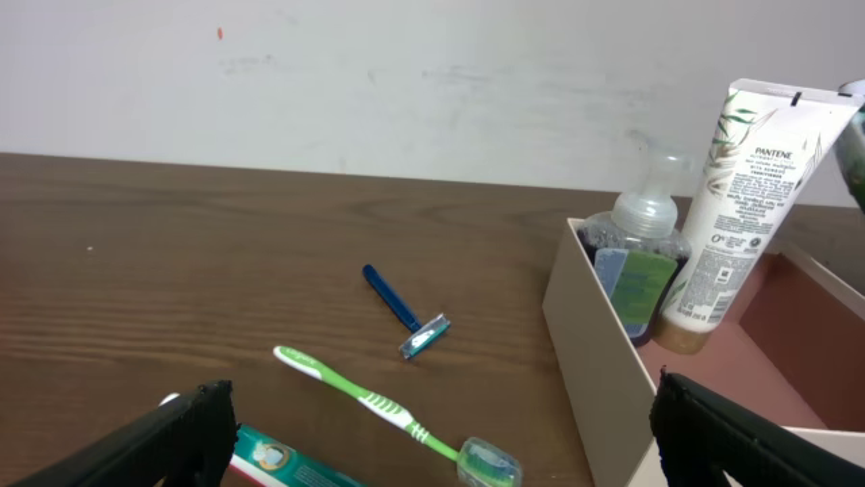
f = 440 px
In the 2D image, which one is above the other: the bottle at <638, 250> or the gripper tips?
The bottle at <638, 250>.
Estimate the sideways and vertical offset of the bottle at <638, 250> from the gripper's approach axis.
141mm right, 66mm down.
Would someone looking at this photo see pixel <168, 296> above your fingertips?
Yes.
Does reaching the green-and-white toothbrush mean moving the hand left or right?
Right.
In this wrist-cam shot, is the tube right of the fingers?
Yes.
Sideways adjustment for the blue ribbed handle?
53mm left.
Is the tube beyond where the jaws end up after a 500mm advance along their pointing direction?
No.
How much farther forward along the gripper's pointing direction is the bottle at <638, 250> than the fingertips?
202mm.
